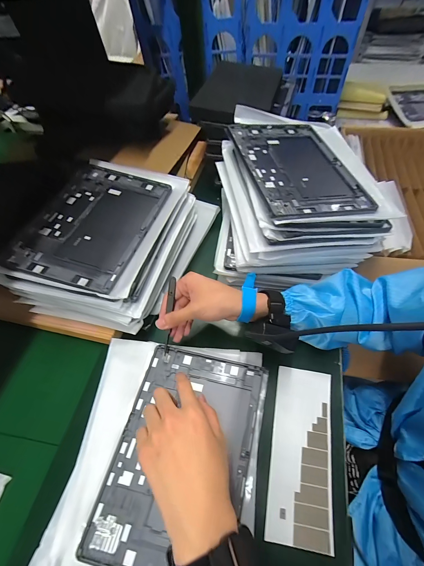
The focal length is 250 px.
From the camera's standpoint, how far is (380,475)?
0.35m

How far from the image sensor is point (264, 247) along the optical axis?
0.36 metres

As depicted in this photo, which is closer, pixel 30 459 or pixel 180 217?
pixel 30 459

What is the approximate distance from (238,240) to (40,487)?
0.44m

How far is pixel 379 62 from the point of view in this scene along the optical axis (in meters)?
1.42

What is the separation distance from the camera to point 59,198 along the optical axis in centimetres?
47.1

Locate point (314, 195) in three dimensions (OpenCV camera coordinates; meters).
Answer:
(0.153, -0.123, 0.390)

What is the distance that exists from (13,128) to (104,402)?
42.45 inches

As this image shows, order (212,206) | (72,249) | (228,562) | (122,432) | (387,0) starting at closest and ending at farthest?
(228,562) → (122,432) → (72,249) → (212,206) → (387,0)

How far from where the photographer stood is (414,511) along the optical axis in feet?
0.90

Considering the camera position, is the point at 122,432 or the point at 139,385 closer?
the point at 122,432

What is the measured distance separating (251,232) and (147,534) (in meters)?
0.40

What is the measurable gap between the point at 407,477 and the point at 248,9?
95.1 centimetres

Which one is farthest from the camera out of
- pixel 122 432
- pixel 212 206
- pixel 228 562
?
pixel 212 206

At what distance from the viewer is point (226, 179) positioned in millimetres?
479

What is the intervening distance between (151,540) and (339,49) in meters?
0.98

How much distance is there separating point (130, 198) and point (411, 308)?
0.47 metres

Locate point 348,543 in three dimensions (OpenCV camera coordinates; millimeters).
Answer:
(162, 309, 243)

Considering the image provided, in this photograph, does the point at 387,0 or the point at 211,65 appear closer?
the point at 211,65

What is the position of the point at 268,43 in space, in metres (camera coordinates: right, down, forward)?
(0.146, -0.576, 0.723)

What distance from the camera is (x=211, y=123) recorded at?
569 millimetres

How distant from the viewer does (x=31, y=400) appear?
0.38 m

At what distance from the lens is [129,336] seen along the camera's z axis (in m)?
0.40
